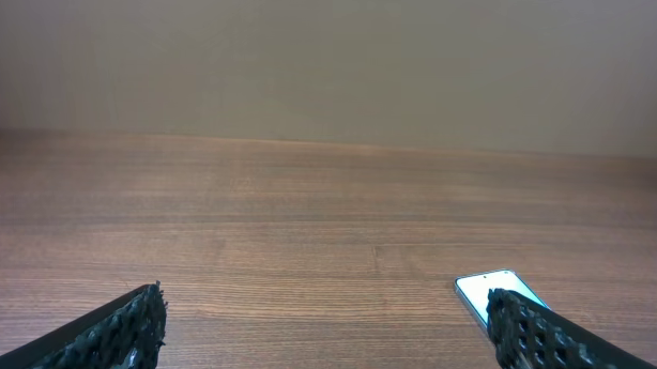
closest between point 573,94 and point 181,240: point 181,240
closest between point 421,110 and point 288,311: point 288,311
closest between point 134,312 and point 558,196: point 134,312
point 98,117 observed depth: 59.9 cm
